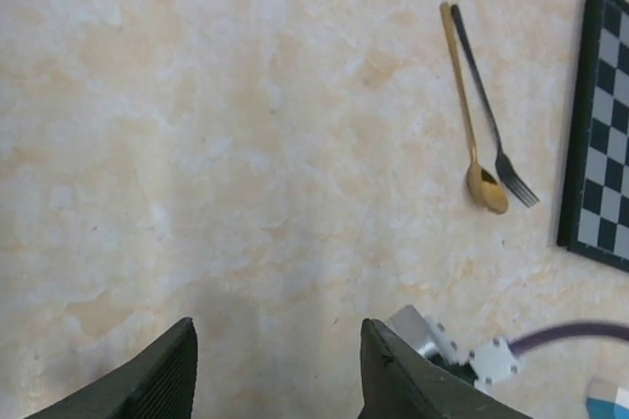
What's the spacing between the jaw tips and the gold spoon?
A. 42.2 centimeters
B. 24.4 centimeters
C. 14.1 centimeters
A. 42.2 centimeters
